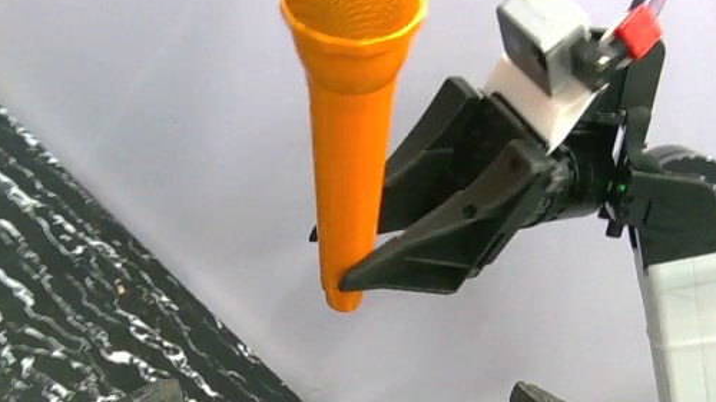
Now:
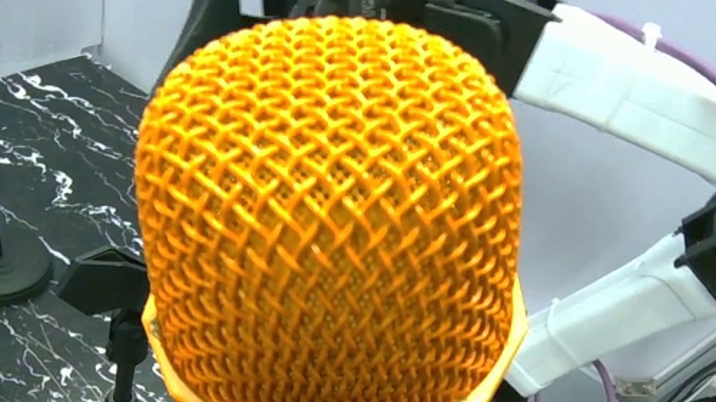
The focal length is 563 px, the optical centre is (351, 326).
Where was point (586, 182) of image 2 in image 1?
[456, 339]
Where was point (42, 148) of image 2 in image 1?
out of view
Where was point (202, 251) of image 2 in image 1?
moved
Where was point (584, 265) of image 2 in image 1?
out of view
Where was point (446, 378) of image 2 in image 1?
moved
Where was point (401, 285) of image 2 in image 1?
moved
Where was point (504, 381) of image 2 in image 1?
out of view
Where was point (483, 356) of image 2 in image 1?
moved
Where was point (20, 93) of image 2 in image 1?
out of view
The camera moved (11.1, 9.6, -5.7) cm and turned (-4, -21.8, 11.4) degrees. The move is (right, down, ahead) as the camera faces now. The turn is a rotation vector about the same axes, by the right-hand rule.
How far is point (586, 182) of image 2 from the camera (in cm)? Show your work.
Match in image 1: (456, 339)
Lens distortion: small
Without the rotation = (456, 339) rotated by (4, 21.8, -11.4) degrees = (703, 250)
Shift in x = 703 - 586 = 117 px
Pixels from centre = 703 - 351 = 352 px
Depth = (focal length · move right - pixels from centre · move ahead) / shift = (563 · 11.1 - 352 · (-5.7)) / 117 = (6249.3 - (-2006.4)) / 117 = 8255.7 / 117 = 70.6 cm
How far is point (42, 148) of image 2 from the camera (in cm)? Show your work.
Match in image 1: out of view, so can't triangulate
Depth by eye ≈ 72.2 cm
